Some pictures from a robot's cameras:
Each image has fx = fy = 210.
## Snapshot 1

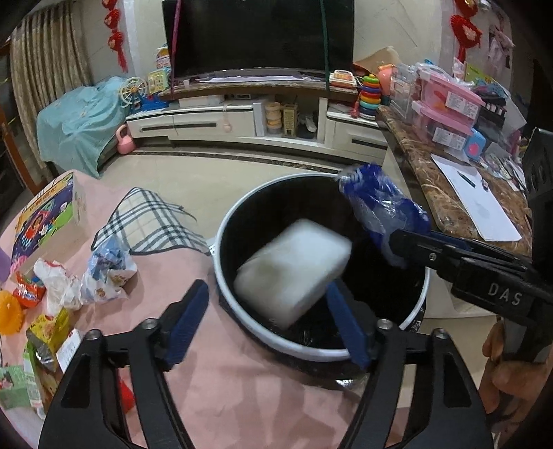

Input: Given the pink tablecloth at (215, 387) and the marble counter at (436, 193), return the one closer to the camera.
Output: The pink tablecloth
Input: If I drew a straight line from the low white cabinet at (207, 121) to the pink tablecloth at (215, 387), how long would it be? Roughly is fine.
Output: About 134 centimeters
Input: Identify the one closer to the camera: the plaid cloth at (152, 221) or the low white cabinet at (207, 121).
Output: The plaid cloth
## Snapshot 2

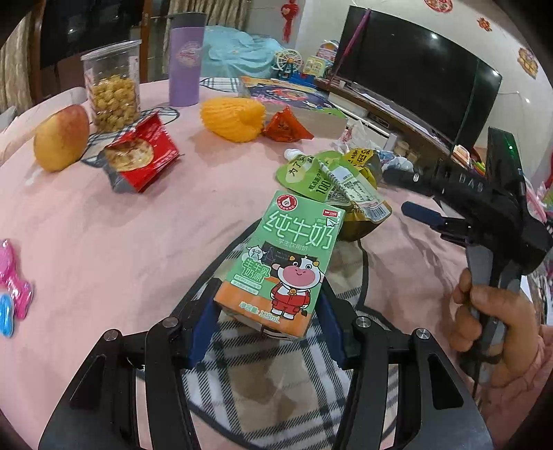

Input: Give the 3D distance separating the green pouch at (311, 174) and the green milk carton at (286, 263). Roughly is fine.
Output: About 13 centimeters
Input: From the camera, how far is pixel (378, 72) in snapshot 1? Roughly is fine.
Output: About 78 centimeters
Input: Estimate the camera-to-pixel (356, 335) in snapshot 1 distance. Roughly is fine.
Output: About 7 centimeters
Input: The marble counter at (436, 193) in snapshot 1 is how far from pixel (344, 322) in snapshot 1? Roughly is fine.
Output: About 36 centimeters
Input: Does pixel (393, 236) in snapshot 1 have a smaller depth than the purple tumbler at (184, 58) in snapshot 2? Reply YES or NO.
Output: YES
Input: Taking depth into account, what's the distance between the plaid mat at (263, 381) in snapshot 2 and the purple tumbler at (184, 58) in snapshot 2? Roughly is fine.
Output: About 44 centimeters
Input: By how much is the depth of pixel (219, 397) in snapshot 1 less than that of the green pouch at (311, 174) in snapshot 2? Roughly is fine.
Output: 9 centimeters
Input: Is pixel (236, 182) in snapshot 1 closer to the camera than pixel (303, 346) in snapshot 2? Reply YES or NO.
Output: NO
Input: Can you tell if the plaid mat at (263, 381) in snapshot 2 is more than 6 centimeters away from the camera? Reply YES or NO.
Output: YES
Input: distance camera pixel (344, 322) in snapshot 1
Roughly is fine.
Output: About 9 centimeters
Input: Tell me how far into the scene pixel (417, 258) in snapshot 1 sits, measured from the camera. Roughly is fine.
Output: About 11 centimeters
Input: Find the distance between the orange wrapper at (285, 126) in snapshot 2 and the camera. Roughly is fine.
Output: About 26 centimeters
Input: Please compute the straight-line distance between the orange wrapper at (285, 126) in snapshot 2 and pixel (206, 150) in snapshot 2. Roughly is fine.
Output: About 11 centimeters
